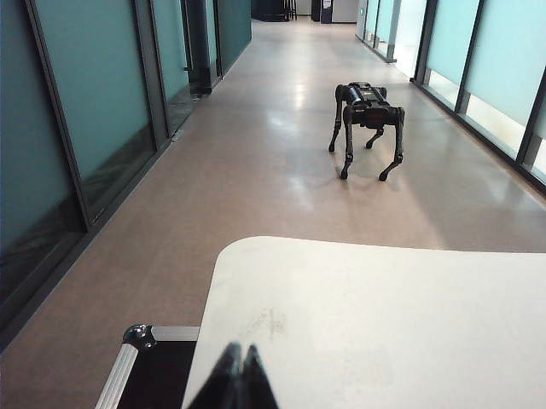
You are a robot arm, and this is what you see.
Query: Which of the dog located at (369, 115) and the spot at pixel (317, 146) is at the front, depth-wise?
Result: The nearer one is the dog located at (369, 115).
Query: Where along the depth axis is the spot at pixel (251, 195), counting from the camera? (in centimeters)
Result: Depth: 219.7 centimeters.
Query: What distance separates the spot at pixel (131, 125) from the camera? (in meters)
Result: 2.321 meters, roughly.
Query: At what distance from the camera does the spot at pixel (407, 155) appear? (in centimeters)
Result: Somewhere near 274.5 centimeters.
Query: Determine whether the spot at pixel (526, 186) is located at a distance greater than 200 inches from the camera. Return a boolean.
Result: false
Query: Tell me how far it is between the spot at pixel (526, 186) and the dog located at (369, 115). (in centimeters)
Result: Around 106.9 centimeters, point to point.
